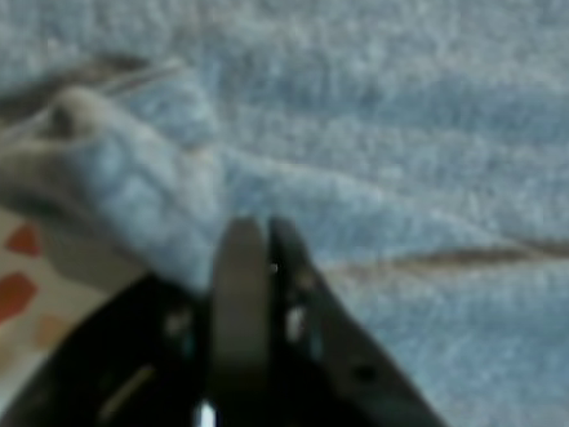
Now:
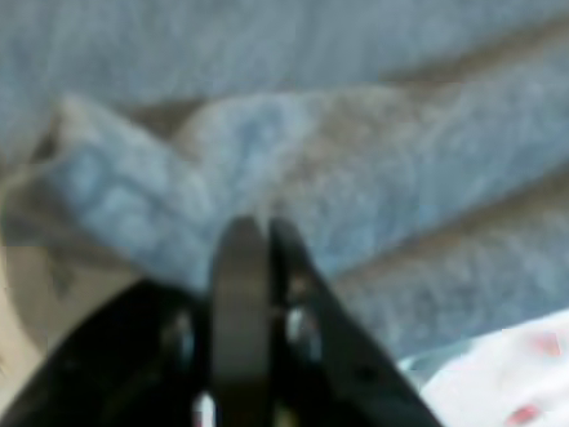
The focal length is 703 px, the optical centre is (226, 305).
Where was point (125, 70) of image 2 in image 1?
[392, 163]
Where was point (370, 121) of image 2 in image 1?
out of view
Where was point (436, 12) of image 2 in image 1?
out of view
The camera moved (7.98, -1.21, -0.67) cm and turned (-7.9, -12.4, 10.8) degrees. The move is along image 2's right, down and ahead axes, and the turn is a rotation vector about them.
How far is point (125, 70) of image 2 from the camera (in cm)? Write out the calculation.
Match in image 1: (392, 163)
Lens distortion: small
With the camera's turn undone = (392, 163) rotated by (7.9, 12.4, -10.8) degrees = (531, -5)
Parallax in x = 531 - 125 = 406 px
Pixels from centre = 531 - 226 = 305 px
Depth = (focal length * move right - pixels from centre * move ahead) / parallax = (703 * 7.98 - 305 * (-0.67)) / 406 = (5609.94 - (-204.35)) / 406 = 5814.29 / 406 = 14.3 cm
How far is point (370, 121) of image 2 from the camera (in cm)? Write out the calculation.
Match in image 1: out of view, so can't triangulate
Depth by eye ≈ 14.4 cm
